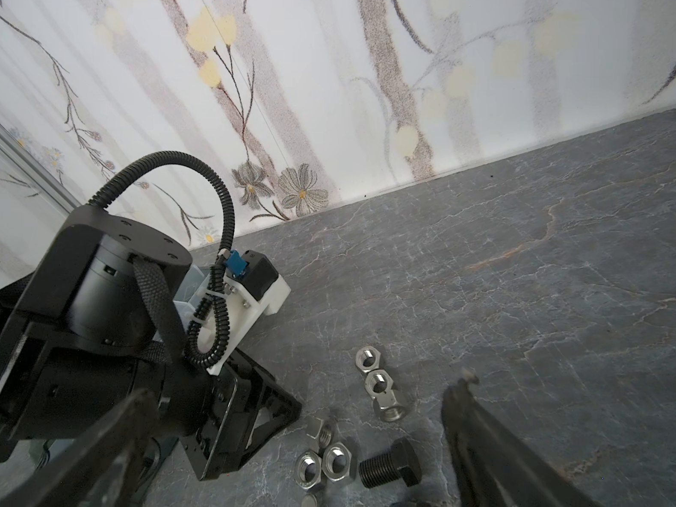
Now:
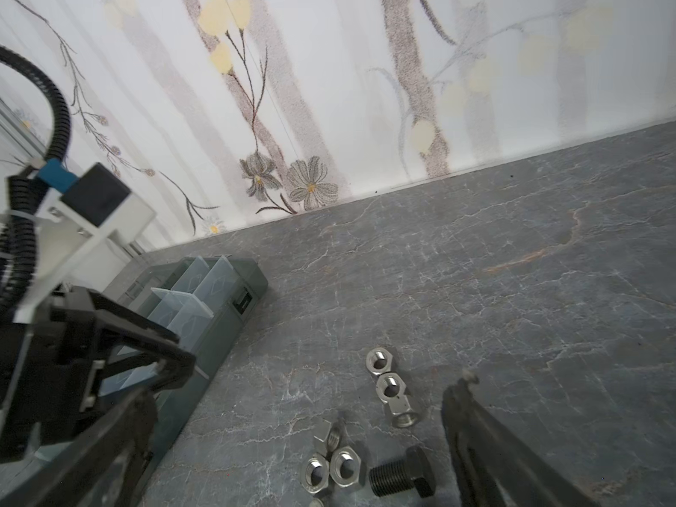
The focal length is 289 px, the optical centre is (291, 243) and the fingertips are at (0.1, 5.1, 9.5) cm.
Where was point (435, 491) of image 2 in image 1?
[421, 479]
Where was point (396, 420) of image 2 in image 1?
[384, 414]
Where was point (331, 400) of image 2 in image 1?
[323, 399]
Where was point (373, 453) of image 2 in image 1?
[363, 447]
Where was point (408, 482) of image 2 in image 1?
[396, 473]
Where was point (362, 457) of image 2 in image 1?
[353, 452]
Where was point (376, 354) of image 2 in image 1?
[365, 353]
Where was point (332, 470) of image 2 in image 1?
[325, 466]
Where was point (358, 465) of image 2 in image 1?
[349, 459]
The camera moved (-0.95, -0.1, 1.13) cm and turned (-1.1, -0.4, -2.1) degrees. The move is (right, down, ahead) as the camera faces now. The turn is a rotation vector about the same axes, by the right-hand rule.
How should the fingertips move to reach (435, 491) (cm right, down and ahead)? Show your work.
Match in image 1: (421, 479)
Lens distortion: small
Corrected for the turn = (421, 479) rotated by (1.1, 0.4, 2.1) degrees = (413, 475)
Disparity in x = 413 - 435 = -22 px
Pixels from centre = 413 - 291 = 122 px
Depth = (focal length * move right - pixels from centre * move ahead) / disparity = (289 * (-0.95) - 122 * 1.13) / (-22) = (-274.55 - 137.86) / (-22) = -412.41 / (-22) = 18.7 cm
Right of the camera ≈ 9.3 cm
Down from the camera ≈ 15.0 cm
Offset = (right, down, depth) - fingertips = (9.3, 15.0, 18.7) - (0.1, 5.1, 9.5) = (9.2, 9.9, 9.2) cm
Is that point where the fingertips would close? no
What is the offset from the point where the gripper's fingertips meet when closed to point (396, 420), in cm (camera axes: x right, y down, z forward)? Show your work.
Match in image 1: (384, 414)
Lens distortion: small
Corrected for the turn = (384, 414) rotated by (1.1, 0.4, 2.1) degrees = (379, 410)
Disparity in x = 379 - 396 = -17 px
Pixels from centre = 379 - 291 = 88 px
Depth = (focal length * move right - pixels from centre * move ahead) / disparity = (289 * (-0.95) - 88 * 1.13) / (-17) = (-274.55 - 99.44) / (-17) = -373.99 / (-17) = 22.0 cm
Right of the camera ≈ 8.0 cm
Down from the camera ≈ 12.6 cm
Offset = (right, down, depth) - fingertips = (8.0, 12.6, 22.0) - (0.1, 5.1, 9.5) = (7.9, 7.5, 12.5) cm
Is that point where the fingertips would close? no
